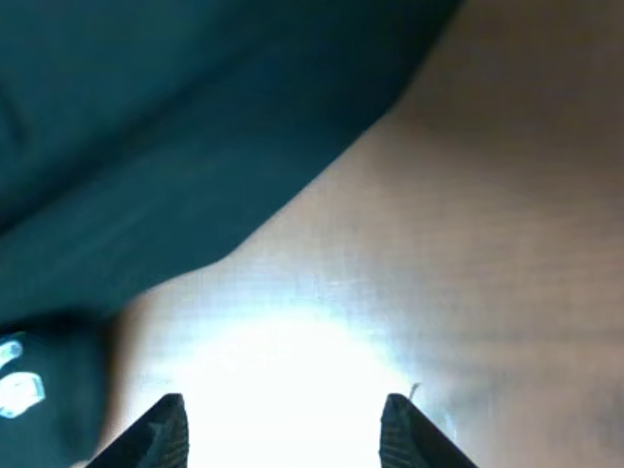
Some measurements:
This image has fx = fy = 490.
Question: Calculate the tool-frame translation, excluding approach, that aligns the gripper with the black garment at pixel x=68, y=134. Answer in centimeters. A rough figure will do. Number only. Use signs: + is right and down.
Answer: -10, -3

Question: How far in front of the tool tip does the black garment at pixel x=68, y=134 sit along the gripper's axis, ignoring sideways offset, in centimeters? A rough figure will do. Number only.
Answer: 16

